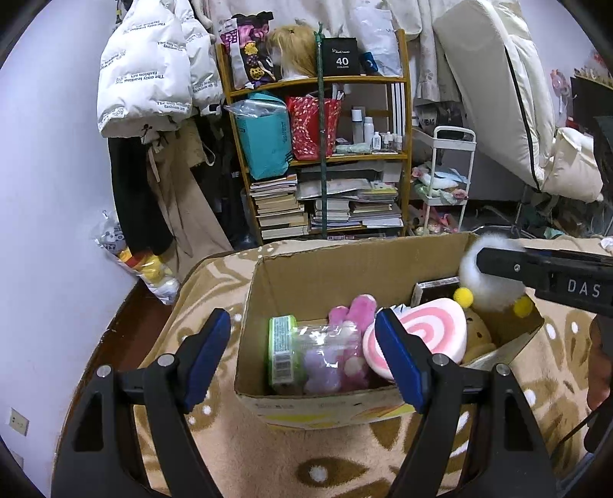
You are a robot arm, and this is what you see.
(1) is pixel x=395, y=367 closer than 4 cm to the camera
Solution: Nope
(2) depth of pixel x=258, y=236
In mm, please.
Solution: 1060 mm, roughly.
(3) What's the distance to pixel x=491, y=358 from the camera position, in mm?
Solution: That's 111 mm.
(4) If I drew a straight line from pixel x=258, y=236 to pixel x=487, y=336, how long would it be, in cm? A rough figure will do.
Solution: Close to 99 cm.
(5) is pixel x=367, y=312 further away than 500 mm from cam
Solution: Nope
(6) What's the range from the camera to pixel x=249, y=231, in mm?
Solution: Close to 1083 mm.
